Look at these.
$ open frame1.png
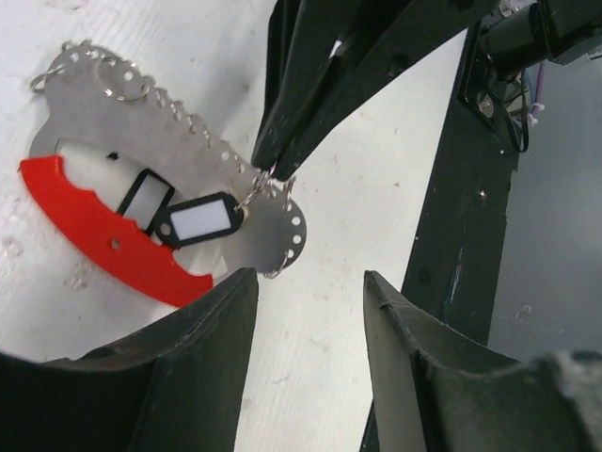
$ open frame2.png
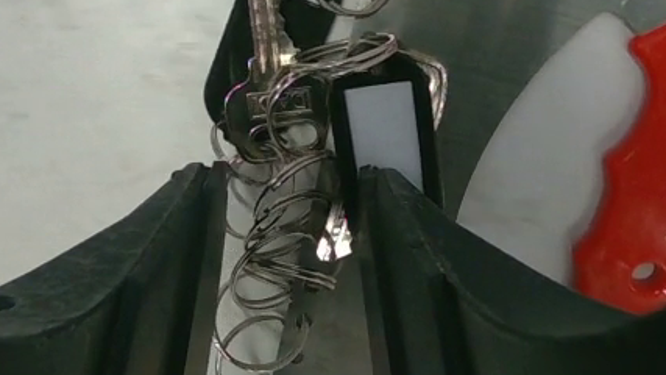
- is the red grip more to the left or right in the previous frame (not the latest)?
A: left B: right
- A
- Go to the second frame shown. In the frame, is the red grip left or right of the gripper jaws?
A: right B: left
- A
